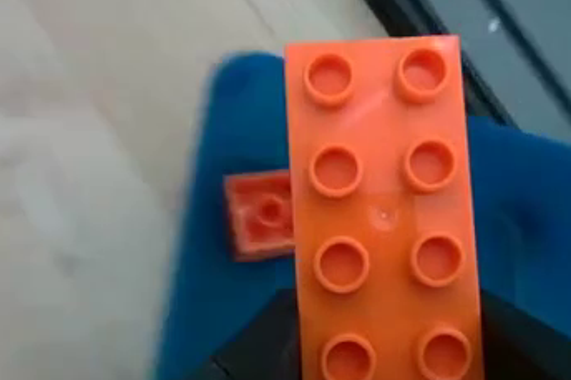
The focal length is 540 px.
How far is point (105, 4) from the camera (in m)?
0.24
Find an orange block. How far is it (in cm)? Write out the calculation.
Position in the image: (379, 146)
Edge pixels: (295, 224), (472, 214)
Size in the image = √((472 - 295)² + (224 - 214)²) = 177 px
Physical size ≈ 3.1 cm
Distance = focal length · physical size / size in the image = 540 · 3.1 / 177 = 9.5 cm
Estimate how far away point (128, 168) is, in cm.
22.5
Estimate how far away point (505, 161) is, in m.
0.24
